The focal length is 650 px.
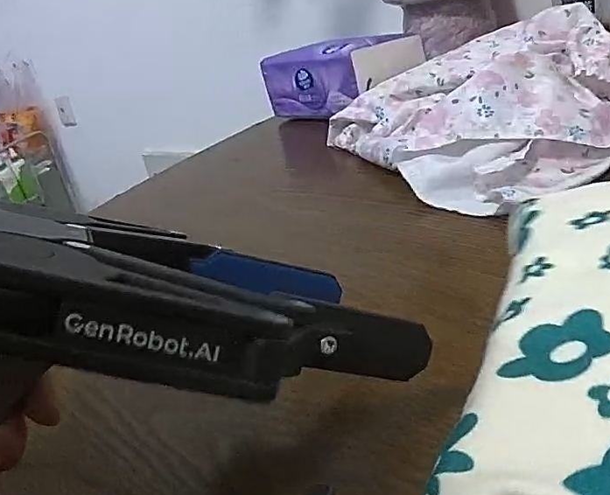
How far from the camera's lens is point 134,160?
148.3cm

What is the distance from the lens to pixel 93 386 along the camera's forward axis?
314 mm

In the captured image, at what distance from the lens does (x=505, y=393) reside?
0.14m

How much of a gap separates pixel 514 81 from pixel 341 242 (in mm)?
154

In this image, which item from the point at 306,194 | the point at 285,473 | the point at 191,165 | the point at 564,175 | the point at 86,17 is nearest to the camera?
the point at 285,473

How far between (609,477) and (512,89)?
1.088ft

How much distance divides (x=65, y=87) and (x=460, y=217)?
1.47 metres

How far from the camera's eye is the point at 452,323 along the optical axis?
0.899 feet

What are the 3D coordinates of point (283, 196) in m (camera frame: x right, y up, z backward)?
(-0.016, 0.037, -0.475)

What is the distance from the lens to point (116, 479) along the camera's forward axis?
24.5cm

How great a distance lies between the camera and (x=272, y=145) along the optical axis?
61.0 centimetres

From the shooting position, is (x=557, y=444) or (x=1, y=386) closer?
(x=557, y=444)

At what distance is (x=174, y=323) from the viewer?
0.15 metres

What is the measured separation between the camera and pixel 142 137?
1.41 meters

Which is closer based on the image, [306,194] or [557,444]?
[557,444]

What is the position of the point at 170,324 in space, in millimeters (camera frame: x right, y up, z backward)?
(-31, -17, -149)

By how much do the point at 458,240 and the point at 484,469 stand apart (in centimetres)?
23.6

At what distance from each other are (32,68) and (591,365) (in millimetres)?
1840

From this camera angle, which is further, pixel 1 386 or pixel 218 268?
pixel 218 268

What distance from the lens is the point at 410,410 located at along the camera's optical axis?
23.1cm

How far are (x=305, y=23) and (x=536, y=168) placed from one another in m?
0.64

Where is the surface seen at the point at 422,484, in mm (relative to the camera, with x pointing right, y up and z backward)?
(37, -75, -197)

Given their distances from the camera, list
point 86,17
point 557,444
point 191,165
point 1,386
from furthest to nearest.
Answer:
point 86,17, point 191,165, point 1,386, point 557,444
